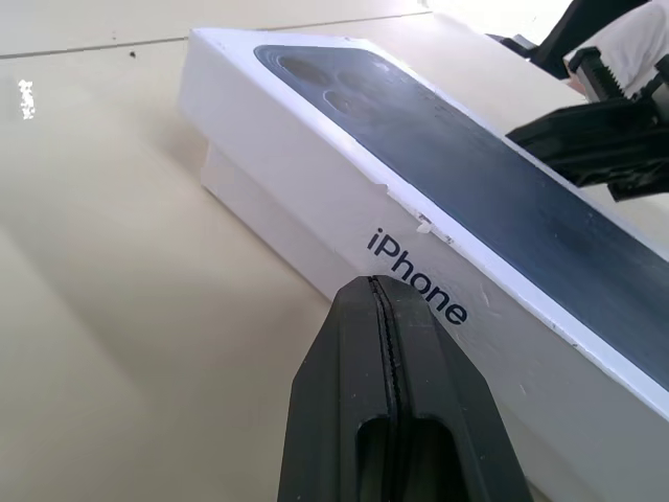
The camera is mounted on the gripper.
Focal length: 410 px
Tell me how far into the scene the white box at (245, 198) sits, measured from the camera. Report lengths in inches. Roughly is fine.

5 in.

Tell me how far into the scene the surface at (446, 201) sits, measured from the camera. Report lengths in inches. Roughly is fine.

4 in.

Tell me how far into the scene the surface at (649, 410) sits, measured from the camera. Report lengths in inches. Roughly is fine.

3 in.

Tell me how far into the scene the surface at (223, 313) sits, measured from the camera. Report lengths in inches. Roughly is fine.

4 in.

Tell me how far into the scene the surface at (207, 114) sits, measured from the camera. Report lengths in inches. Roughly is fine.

5 in.

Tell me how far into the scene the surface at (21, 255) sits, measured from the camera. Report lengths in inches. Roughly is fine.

4 in.

